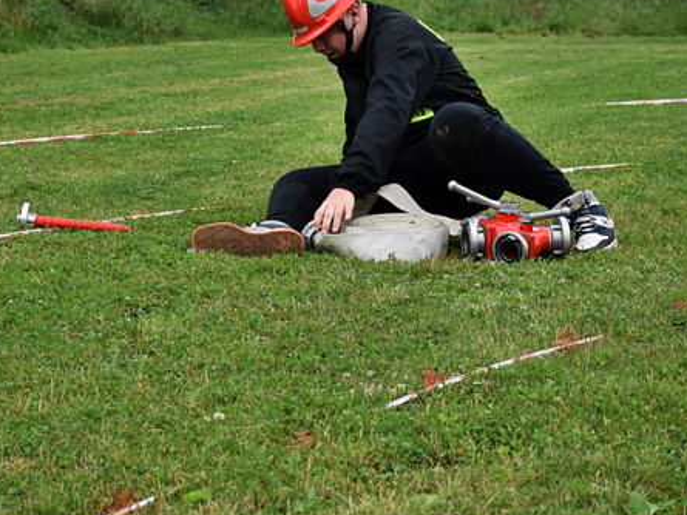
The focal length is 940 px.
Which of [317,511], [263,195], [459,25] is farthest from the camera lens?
[459,25]

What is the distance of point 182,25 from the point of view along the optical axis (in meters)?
15.6

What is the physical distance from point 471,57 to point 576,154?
21.3ft

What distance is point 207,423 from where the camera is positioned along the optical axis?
2.43 metres

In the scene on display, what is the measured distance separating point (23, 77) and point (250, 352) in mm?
8449

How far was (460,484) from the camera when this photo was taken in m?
2.16

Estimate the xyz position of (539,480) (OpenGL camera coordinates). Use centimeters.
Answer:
(45, -51, -219)

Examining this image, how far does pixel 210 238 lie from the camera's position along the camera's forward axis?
392 centimetres

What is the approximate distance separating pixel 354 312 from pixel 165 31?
13.0 meters

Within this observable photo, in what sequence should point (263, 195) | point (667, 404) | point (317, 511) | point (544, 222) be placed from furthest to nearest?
point (263, 195)
point (544, 222)
point (667, 404)
point (317, 511)

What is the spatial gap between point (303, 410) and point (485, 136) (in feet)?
5.84

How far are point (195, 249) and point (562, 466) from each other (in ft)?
7.09

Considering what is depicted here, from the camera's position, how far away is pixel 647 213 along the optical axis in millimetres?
4573

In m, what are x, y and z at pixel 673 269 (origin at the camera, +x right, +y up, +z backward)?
(1.27, -0.04, -3.67)

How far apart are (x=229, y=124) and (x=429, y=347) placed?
16.2ft

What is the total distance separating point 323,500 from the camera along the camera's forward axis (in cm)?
212

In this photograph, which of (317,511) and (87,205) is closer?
(317,511)

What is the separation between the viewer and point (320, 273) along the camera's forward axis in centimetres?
364

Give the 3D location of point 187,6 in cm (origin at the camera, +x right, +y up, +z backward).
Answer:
(-279, 448, -1643)

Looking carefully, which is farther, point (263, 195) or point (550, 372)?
point (263, 195)

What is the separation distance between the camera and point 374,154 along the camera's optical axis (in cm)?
371

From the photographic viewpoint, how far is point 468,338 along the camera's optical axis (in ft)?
9.82

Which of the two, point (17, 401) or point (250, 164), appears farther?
point (250, 164)
